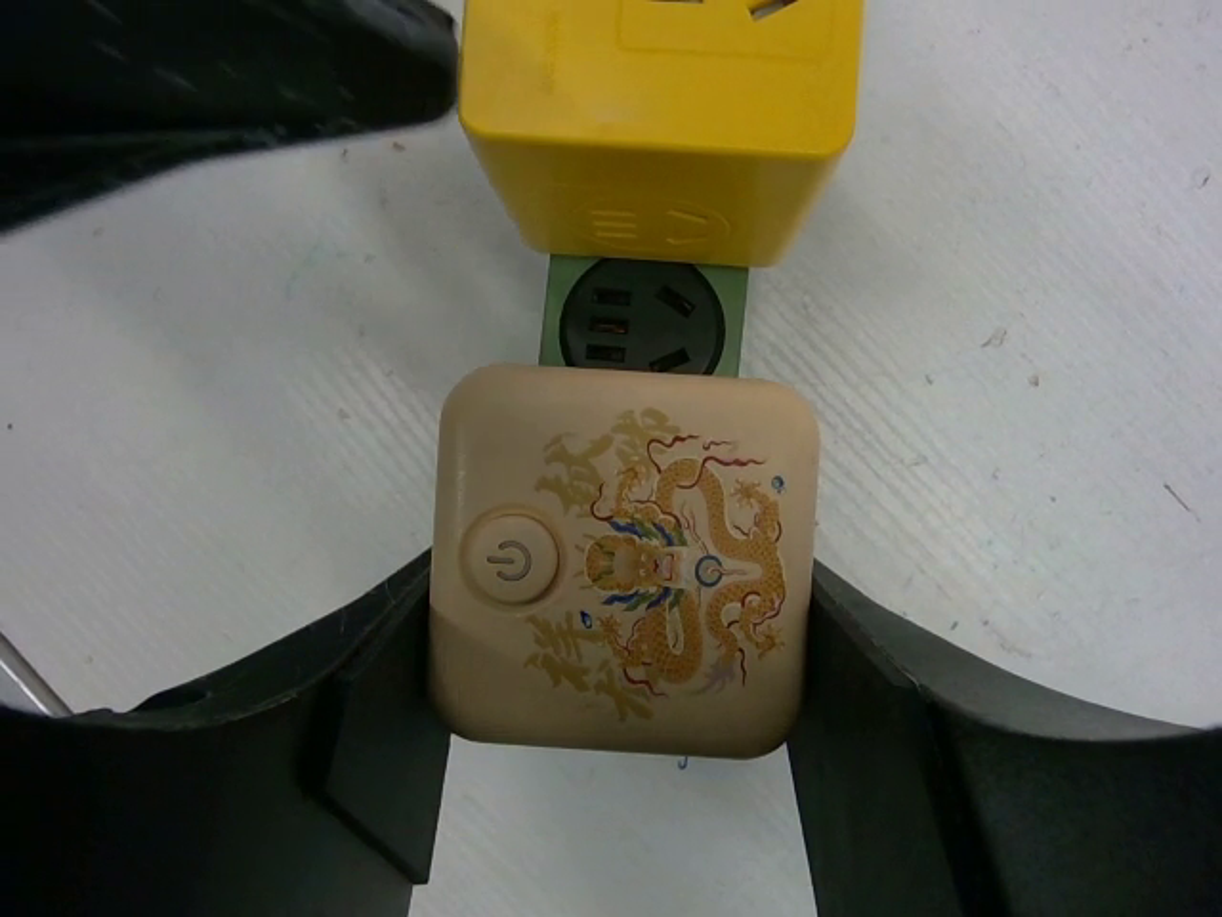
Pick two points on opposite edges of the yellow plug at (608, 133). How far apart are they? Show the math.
Actual span: about 5.7 cm
Edge pixels: (466, 133), (852, 133)
Span in pixels = 852 - 466 = 386 px
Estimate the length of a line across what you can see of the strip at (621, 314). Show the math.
Actual span: about 4.7 cm
Edge pixels: (544, 309), (744, 322)
Span in pixels = sqrt((744 - 544)^2 + (322 - 309)^2) = 200 px
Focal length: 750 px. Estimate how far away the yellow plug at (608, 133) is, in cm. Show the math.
Distance = focal length * actual span / span in pixels = 750 * 5.7 / 386 = 11.1 cm
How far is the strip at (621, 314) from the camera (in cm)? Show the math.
Distance = focal length * actual span / span in pixels = 750 * 4.7 / 200 = 17.6 cm
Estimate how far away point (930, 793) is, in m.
0.069
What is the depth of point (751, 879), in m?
0.209
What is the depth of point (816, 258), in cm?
20.1
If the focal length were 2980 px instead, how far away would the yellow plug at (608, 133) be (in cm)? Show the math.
Distance = focal length * actual span / span in pixels = 2980 * 5.7 / 386 = 44.0 cm
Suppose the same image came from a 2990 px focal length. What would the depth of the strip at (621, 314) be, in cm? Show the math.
Distance = focal length * actual span / span in pixels = 2990 * 4.7 / 200 = 70.3 cm
